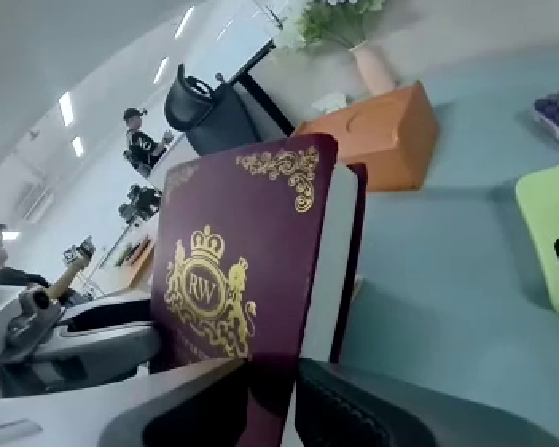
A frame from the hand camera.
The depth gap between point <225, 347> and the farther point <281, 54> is 18.8 in.
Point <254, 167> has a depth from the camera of 4.5 in.
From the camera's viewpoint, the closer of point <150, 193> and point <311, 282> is point <311, 282>.
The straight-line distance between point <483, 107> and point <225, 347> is 17.3 in.
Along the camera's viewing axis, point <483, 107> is 10.9 in out.
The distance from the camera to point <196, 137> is 37.5 in.
